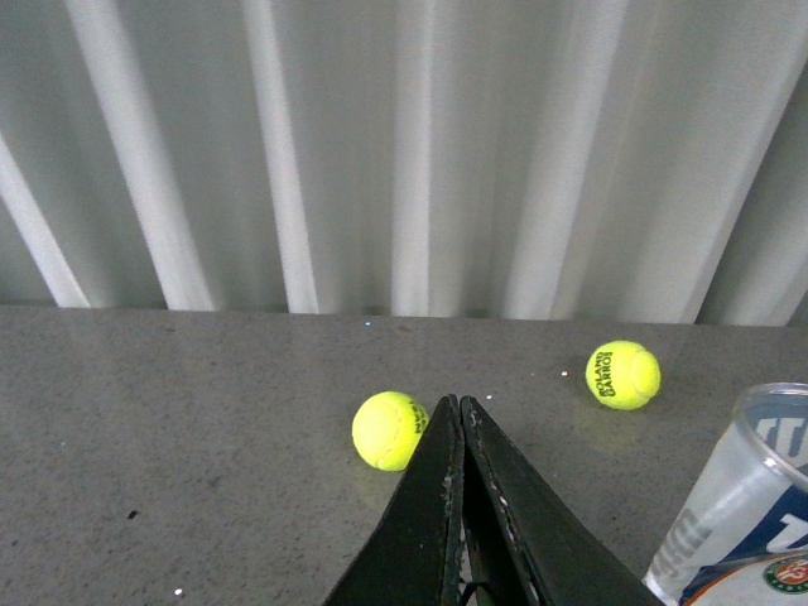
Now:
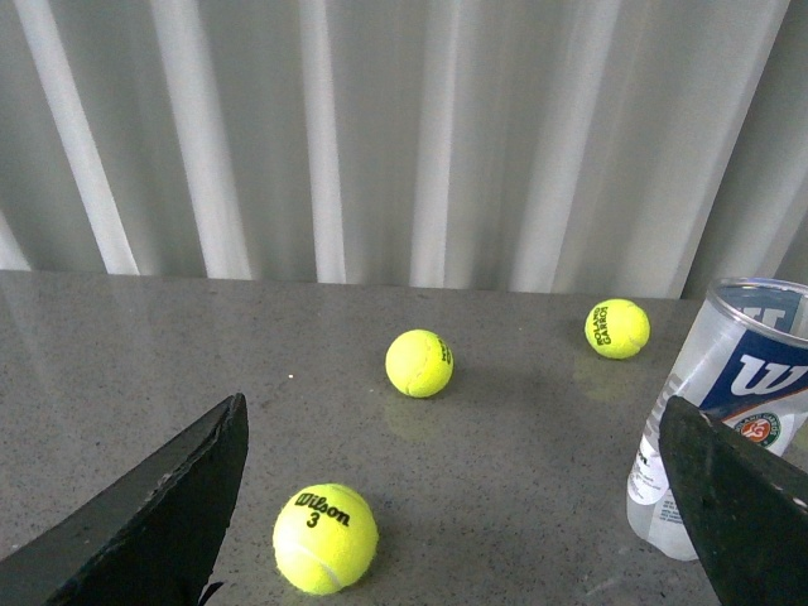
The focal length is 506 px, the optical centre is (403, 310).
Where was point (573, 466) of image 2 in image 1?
hidden
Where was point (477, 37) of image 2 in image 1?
[458, 35]
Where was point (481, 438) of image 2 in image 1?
hidden
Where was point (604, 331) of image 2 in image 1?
[607, 381]
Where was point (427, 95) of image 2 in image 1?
[401, 104]
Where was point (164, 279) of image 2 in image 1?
[117, 313]
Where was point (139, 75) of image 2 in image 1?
[65, 86]
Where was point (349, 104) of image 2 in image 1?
[309, 117]
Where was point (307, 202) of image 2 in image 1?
[271, 225]
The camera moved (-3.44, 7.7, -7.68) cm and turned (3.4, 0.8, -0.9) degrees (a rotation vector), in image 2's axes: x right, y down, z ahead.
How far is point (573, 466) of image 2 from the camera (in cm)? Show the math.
Match in image 1: hidden, so can't triangulate
Estimated depth ≈ 44.7 cm
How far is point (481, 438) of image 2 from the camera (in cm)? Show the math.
Match in image 1: hidden, so can't triangulate
Estimated depth ≈ 47.0 cm
